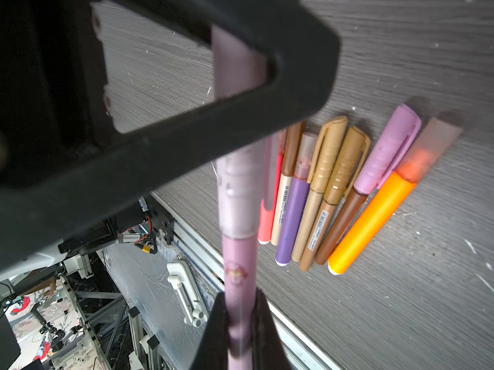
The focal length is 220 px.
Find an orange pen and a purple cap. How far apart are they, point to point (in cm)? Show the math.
Orange pen: pixel (441, 133), depth ≈ 12.0 cm
Purple cap: pixel (402, 127), depth ≈ 13.2 cm
Gap across the image ≈ 1.4 cm
Depth gap = 13.2 − 12.0 = 1.2 cm
Distance = √(gap across the image² + depth gap²) = √(1.4² + 1.2²) = 1.8 cm
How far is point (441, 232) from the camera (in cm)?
14.3
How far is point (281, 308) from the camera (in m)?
0.266
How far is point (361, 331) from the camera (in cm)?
20.2
